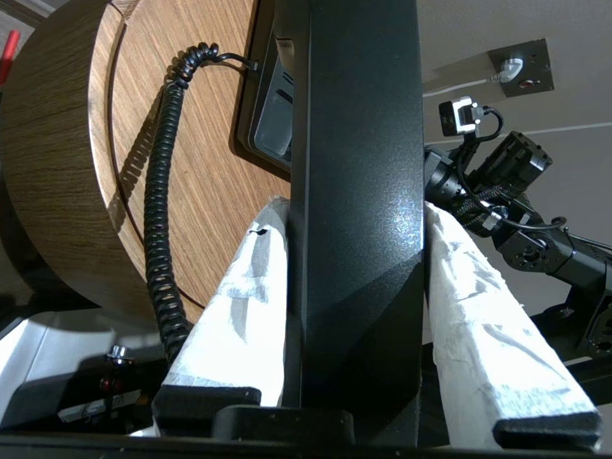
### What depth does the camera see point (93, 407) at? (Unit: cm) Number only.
60.5

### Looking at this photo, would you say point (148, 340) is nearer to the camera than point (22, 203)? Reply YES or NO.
NO

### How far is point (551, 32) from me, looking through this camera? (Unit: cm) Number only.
63.9

